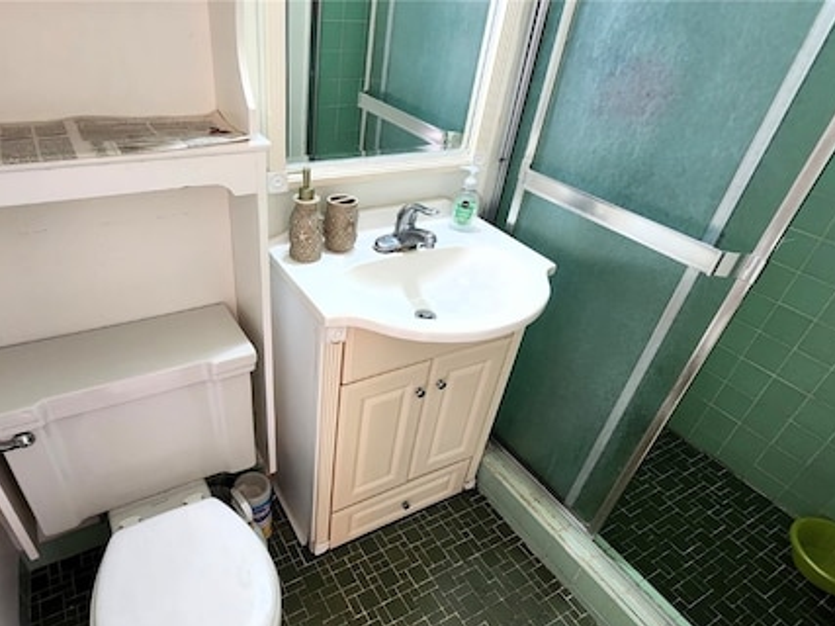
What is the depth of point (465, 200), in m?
1.43
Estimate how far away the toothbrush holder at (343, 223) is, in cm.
124.7
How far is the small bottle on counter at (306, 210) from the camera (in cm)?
119.7
